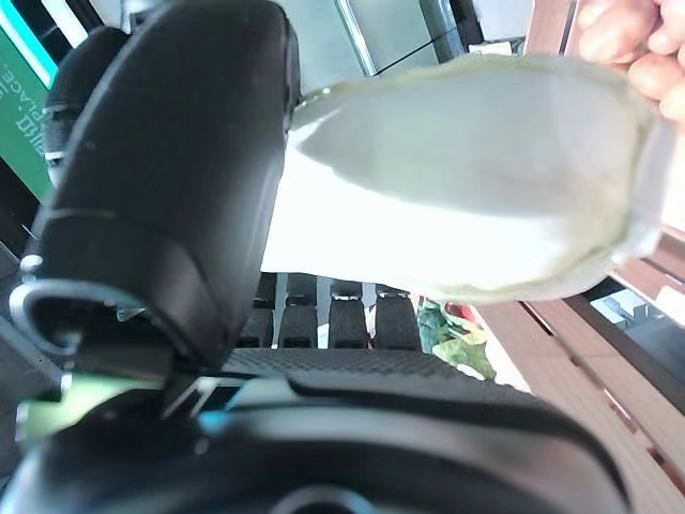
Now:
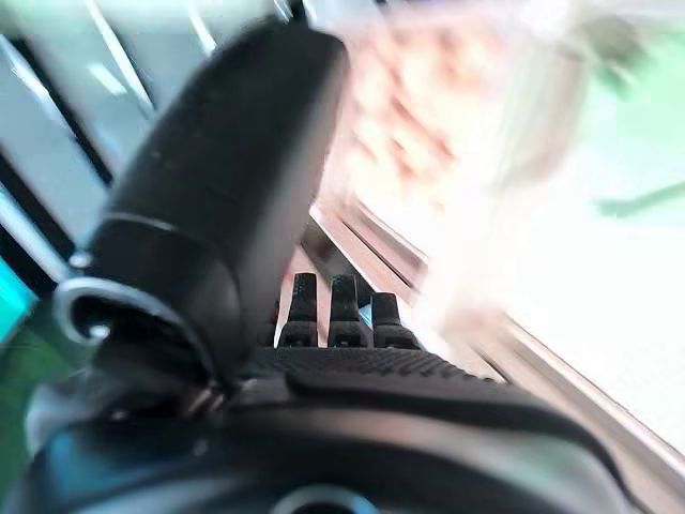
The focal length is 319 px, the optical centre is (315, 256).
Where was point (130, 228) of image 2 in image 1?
on the gripper
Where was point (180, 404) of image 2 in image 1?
on the gripper
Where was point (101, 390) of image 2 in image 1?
on the gripper
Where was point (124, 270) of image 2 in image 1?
on the gripper
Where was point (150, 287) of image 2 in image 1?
on the gripper
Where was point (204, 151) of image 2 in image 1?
on the gripper
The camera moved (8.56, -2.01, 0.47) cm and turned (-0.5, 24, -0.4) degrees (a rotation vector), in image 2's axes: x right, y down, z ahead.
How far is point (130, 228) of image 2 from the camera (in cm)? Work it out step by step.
In image 1: it moves with the camera, so can't triangulate
Depth by eye ≈ 5.4 cm
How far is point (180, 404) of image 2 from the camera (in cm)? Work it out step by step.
In image 1: it moves with the camera, so can't triangulate
Depth by eye ≈ 5.2 cm
